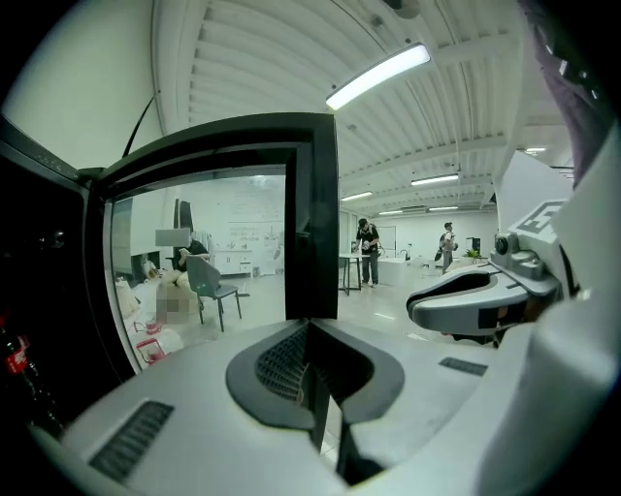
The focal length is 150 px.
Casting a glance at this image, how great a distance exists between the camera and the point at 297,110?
191.4 centimetres

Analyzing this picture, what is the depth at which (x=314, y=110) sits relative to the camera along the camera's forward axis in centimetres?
192.6

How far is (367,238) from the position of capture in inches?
146.03

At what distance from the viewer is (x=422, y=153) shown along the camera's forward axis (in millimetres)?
2780
